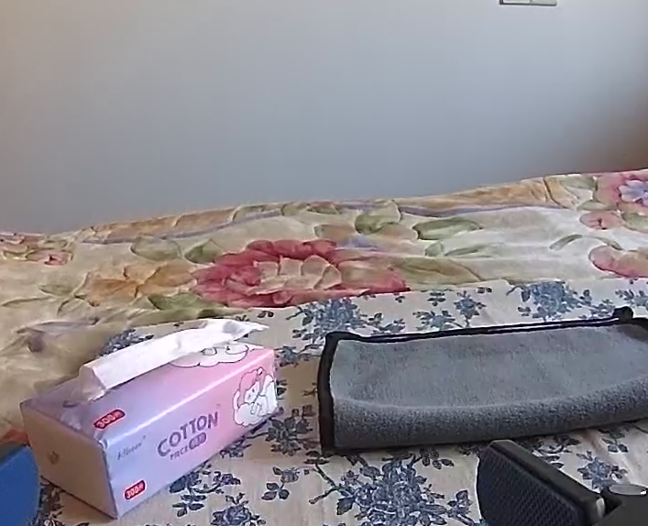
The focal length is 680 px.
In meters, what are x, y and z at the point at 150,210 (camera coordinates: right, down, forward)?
(-0.477, -0.147, 1.845)

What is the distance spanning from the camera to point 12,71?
5.560 feet

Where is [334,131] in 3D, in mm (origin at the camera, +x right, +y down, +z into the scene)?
(30, -352, 1814)

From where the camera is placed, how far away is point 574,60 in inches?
70.50

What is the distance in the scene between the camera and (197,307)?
2.539 ft

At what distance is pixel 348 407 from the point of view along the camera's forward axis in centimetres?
43.3

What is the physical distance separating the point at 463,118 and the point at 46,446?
1621 millimetres

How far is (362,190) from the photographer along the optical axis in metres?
1.86

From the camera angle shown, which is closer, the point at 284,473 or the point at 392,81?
the point at 284,473

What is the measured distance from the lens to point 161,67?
1731 millimetres

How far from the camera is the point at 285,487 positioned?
397 millimetres

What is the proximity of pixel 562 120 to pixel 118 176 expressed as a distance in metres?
1.25

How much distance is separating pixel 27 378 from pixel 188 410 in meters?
0.28

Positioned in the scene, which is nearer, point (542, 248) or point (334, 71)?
point (542, 248)

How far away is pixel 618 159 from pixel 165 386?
1.81 m

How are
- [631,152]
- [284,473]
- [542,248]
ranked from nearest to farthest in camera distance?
[284,473] < [542,248] < [631,152]

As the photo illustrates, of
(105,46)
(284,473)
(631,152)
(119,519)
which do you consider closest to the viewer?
(119,519)

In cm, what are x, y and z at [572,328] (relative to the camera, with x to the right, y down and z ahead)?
(22.5, 5.7, 58.6)

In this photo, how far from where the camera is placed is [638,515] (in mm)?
89

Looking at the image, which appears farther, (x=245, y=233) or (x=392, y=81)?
(x=392, y=81)

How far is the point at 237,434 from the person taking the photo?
44.6 cm

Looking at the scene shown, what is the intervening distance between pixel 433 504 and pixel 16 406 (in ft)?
1.25

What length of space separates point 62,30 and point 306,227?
110.3 centimetres
